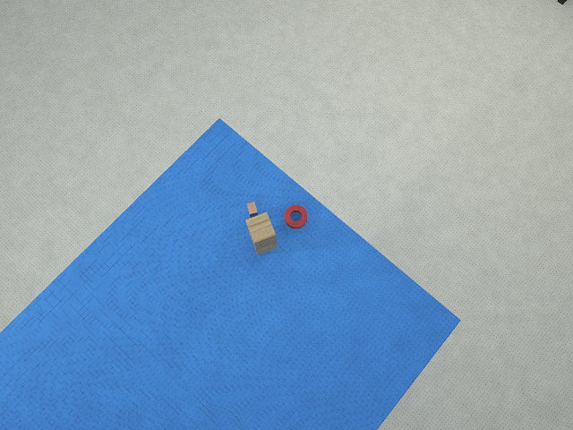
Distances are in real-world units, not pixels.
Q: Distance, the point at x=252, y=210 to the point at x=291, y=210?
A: 12.2 centimeters
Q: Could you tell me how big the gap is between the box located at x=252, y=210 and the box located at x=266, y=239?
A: 2.8 centimeters
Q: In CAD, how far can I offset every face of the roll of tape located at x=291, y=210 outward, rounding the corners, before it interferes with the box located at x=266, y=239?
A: 4.8 centimeters
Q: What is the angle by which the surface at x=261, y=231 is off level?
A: 0°
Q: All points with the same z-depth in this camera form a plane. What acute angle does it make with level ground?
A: 15°
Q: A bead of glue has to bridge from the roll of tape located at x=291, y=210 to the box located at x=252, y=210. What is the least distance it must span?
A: 7.0 centimeters
